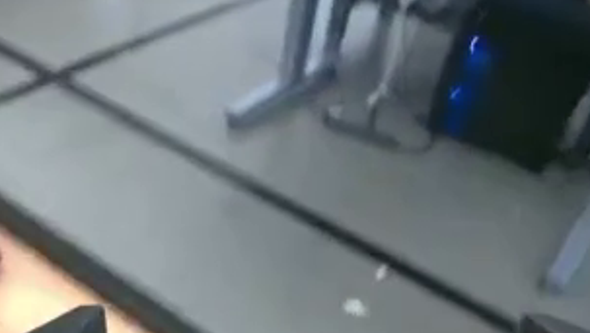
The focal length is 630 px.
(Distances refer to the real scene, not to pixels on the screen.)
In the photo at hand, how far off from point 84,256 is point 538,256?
178.6 centimetres

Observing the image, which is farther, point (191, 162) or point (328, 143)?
point (328, 143)

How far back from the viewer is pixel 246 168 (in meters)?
2.12

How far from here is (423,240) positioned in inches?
77.87

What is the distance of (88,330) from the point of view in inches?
3.57

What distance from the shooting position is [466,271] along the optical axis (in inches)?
74.65

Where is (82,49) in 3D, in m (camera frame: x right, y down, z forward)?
(-0.870, -0.474, 2.557)

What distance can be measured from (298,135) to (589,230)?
1011mm

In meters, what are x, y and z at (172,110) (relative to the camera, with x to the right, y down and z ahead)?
(-0.456, -0.205, 2.320)

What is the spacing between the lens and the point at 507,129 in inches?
93.93

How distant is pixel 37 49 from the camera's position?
8.224 ft

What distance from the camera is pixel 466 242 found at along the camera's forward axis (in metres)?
2.01

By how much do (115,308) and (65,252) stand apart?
0.226 ft

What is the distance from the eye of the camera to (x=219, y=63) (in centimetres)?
266.8

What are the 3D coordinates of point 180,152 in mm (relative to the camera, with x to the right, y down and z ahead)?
(-392, -44, 2118)

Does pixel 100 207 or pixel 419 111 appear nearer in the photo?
pixel 100 207

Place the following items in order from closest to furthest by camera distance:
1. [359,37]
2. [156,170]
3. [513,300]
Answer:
1. [513,300]
2. [156,170]
3. [359,37]

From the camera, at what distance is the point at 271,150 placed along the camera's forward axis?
222.5 centimetres

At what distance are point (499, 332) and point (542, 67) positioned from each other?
38.78 inches

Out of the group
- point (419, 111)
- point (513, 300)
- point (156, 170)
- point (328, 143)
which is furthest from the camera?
point (419, 111)

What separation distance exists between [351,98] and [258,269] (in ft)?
3.54

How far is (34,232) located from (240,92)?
6.599 ft

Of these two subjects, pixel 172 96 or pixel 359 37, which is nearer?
pixel 172 96
